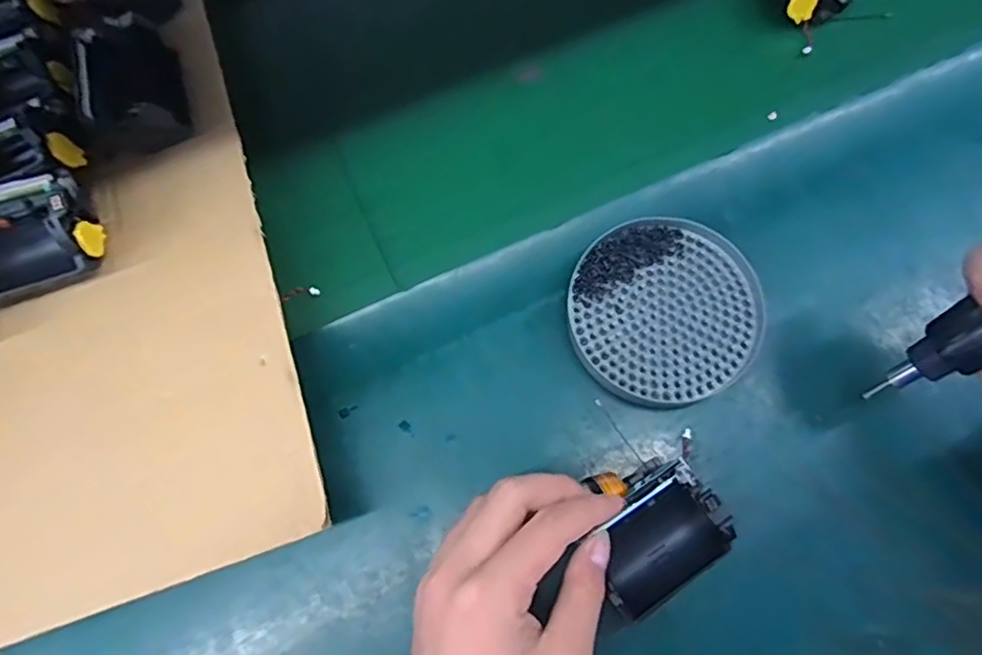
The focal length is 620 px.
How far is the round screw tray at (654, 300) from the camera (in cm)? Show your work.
Edges: (567, 312), (764, 312)
Physical span ~ 12.1 cm
Span in pixels = 764 - 567 = 197 px
Distance from the camera = focal length * physical span / span in pixels = 620 * 12.1 / 197 = 38.1 cm
